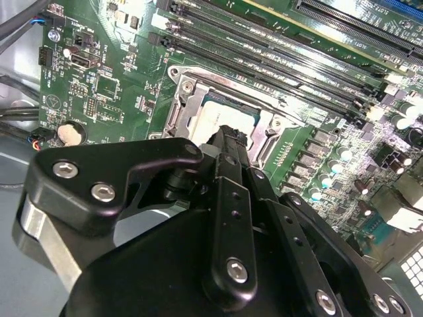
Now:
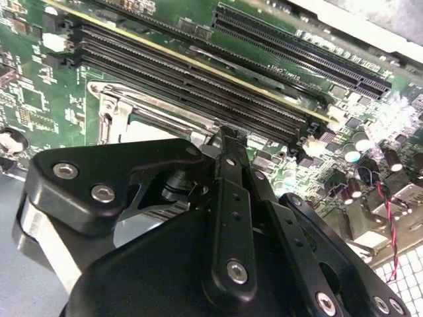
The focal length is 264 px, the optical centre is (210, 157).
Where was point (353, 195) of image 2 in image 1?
[405, 163]
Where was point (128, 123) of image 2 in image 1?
[202, 105]
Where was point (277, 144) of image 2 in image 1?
[334, 121]
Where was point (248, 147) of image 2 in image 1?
[308, 125]
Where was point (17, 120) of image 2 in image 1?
[82, 112]
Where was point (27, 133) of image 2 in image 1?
[88, 126]
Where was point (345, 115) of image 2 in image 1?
[394, 87]
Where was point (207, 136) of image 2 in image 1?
[274, 114]
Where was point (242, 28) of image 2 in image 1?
[322, 9]
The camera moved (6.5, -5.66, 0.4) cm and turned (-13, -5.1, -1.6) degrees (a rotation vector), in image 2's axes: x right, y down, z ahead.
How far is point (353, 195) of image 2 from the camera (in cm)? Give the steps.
In image 1: (405, 163)
Lens distortion: small
With the camera's turn undone = (405, 163) rotated by (13, 5.1, 1.6) degrees = (449, 107)
Shift in x = 449 − 353 = 96 px
Pixels from centre = 449 − 210 = 239 px
Depth = (focal length × move right − pixels from centre × move ahead) / shift = (264 × 6.5 − 239 × 0.4) / 96 = (1716 − 95.6) / 96 = 1620.4 / 96 = 16.9 cm
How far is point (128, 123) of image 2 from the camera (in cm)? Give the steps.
In image 1: (202, 105)
Lens distortion: small
With the camera's turn undone = (202, 105) rotated by (13, 5.1, 1.6) degrees = (228, 39)
Shift in x = 228 − 128 = 100 px
Pixels from centre = 228 − 210 = 18 px
Depth = (focal length × move right − pixels from centre × move ahead) / shift = (264 × 6.5 − 18 × 0.4) / 100 = (1716 − 7.2) / 100 = 1708.8 / 100 = 17.1 cm
